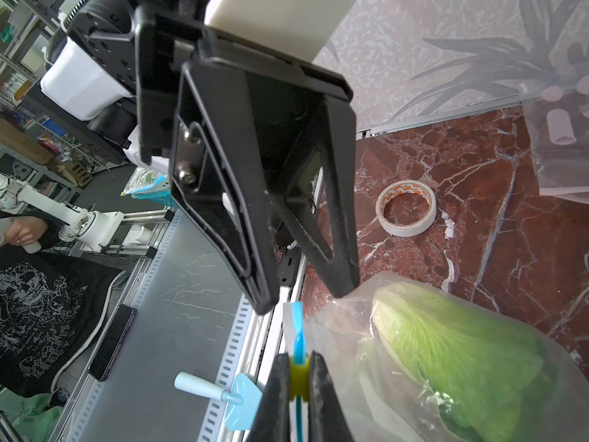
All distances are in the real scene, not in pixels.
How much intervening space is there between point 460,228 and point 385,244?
0.112 m

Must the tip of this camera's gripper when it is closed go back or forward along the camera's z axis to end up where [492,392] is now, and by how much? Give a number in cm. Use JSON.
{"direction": "forward", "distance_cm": 10.0}

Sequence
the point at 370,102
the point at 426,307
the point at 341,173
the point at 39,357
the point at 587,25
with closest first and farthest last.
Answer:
the point at 341,173, the point at 426,307, the point at 587,25, the point at 370,102, the point at 39,357

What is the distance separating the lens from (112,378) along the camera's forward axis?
1.916ft

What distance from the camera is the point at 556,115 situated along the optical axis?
36.6 centimetres

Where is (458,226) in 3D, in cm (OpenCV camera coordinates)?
(25.2, 0.8, 37.8)

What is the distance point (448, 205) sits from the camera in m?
0.400

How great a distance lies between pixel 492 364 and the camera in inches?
7.94

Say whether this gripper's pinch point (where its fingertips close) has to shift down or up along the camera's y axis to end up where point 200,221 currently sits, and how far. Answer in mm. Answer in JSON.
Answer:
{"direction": "up", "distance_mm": 51}

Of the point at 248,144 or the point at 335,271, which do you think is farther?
the point at 335,271

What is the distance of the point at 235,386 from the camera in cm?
41.9

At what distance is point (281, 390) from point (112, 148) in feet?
1.232

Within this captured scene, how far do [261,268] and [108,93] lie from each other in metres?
0.232

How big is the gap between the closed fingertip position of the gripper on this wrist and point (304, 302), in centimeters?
36.0

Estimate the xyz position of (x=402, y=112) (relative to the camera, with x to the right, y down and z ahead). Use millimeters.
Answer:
(256, -237, 583)

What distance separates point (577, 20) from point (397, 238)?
416 millimetres

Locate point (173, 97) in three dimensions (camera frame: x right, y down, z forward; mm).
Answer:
(-53, -51, 111)

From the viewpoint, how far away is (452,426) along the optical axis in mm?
203

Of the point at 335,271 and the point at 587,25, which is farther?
the point at 587,25

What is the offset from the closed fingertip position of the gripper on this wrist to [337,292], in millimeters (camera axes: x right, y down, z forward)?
(17, -22, 15)

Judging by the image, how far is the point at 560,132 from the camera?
35.5 centimetres

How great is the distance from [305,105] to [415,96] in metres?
0.541

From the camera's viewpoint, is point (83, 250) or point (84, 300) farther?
point (83, 250)

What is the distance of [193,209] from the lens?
0.382 feet

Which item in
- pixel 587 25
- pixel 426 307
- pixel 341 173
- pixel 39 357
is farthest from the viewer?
pixel 39 357

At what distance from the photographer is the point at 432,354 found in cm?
23.1

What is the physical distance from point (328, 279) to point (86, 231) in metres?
1.027
